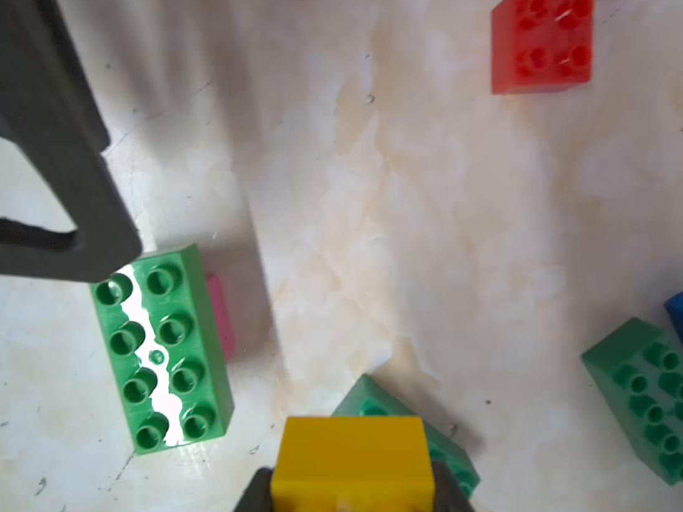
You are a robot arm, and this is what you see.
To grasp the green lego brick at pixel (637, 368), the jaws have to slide right.
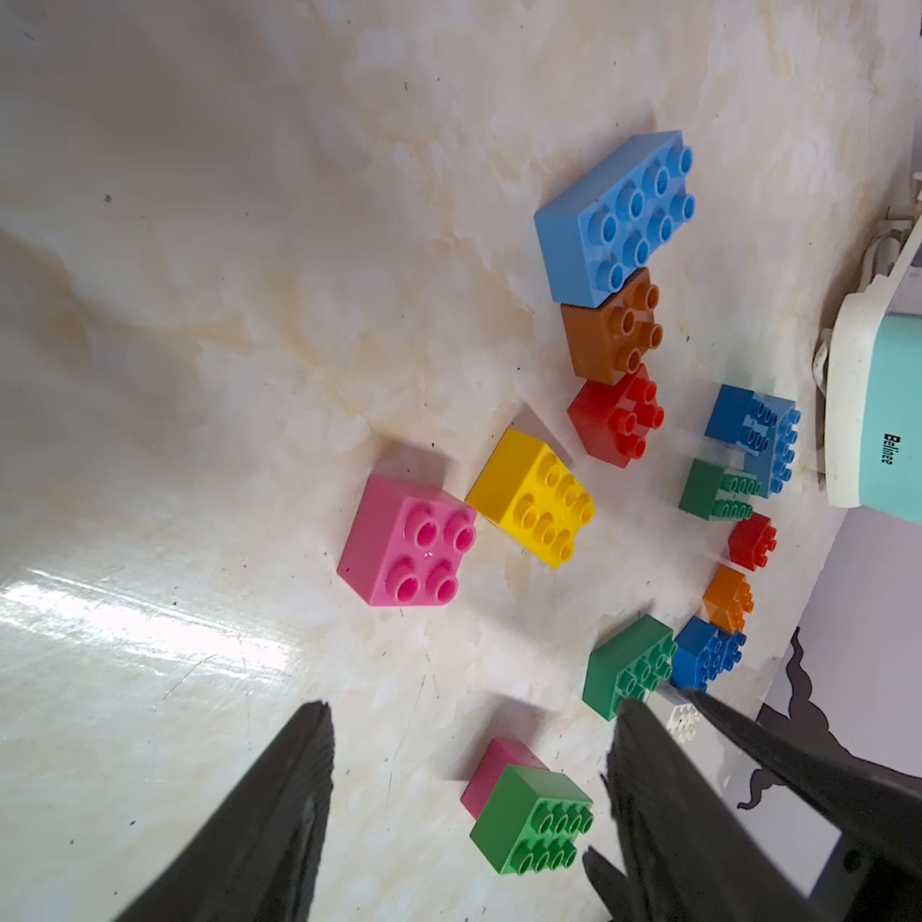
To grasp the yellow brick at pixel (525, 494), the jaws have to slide right.
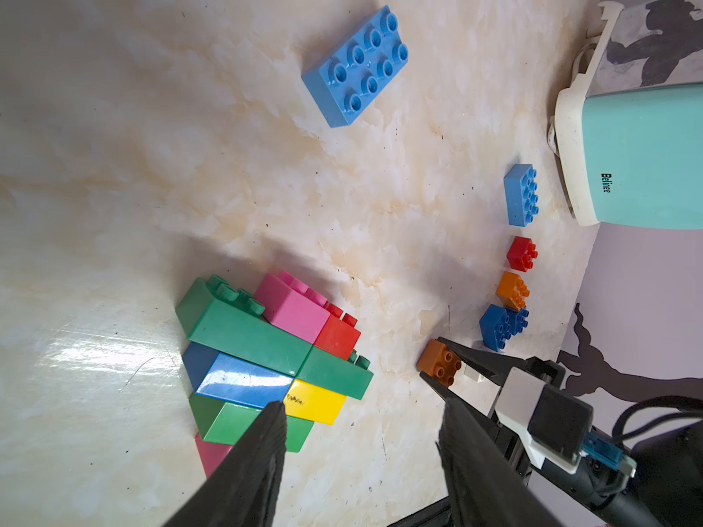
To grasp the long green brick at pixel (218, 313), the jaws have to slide left.
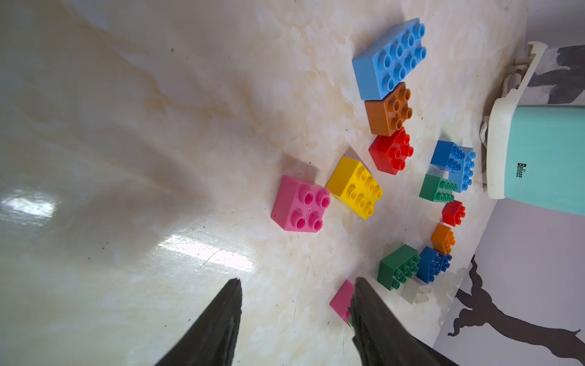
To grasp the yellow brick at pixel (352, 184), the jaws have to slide right.
